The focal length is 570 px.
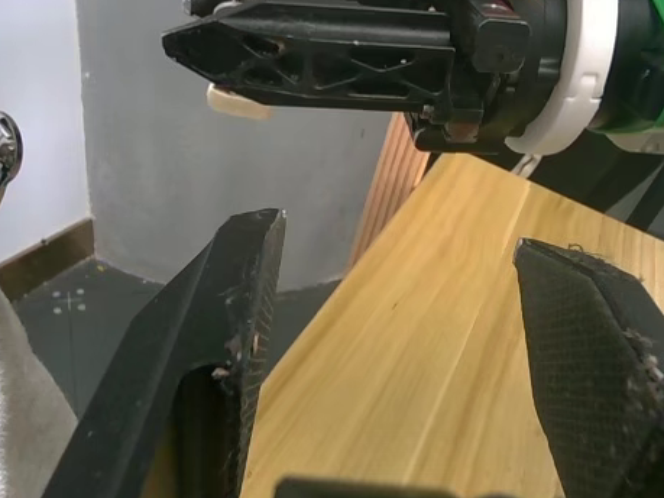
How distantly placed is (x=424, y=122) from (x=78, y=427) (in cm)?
11.4

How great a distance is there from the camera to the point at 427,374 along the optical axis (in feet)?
1.17

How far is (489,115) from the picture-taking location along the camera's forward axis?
0.14 metres

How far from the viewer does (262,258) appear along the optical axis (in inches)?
3.11

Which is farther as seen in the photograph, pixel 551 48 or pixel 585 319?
pixel 551 48

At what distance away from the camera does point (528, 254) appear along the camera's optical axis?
99 millimetres

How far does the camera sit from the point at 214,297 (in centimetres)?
7.1

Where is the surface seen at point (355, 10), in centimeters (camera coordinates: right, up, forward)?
(0.5, 5.5, 12.8)

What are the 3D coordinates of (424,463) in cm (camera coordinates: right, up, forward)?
(5.0, -11.5, 30.8)

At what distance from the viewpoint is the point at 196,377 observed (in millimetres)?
63

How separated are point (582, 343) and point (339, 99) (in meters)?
0.09

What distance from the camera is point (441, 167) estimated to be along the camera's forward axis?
565mm

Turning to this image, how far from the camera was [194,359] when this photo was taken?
0.06 metres

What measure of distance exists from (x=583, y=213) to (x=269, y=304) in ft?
1.65

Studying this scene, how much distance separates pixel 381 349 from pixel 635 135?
24.1 centimetres

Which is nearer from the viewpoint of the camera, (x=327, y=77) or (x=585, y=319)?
(x=585, y=319)

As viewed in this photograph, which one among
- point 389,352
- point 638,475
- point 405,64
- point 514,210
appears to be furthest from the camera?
point 514,210

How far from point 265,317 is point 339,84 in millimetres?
75

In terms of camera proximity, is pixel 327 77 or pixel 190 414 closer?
pixel 190 414

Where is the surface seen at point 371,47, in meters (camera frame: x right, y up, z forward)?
(0.009, 0.046, 0.127)

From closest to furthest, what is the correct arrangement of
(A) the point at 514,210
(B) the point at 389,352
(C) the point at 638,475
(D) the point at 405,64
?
(C) the point at 638,475 → (D) the point at 405,64 → (B) the point at 389,352 → (A) the point at 514,210

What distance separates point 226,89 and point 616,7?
101 mm

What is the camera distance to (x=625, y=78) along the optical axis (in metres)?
0.14
